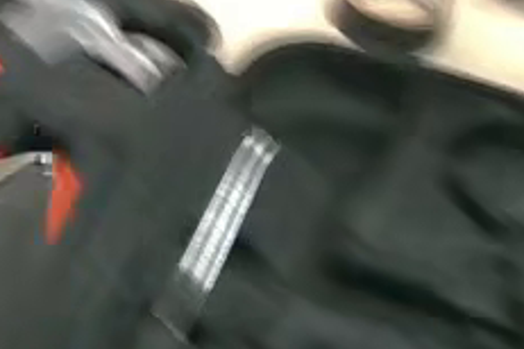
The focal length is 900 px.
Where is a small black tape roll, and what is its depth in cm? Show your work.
Pixel: (386, 5)
Edges: (332, 7), (450, 7)
Size in the image = 450 - 332 = 118 px
Physical size: about 5.0 cm
Depth = focal length * physical size / size in the image = 900 * 5.0 / 118 = 38.1 cm
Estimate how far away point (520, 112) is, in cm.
31.6
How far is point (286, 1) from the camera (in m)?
0.392
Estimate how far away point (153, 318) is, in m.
0.251
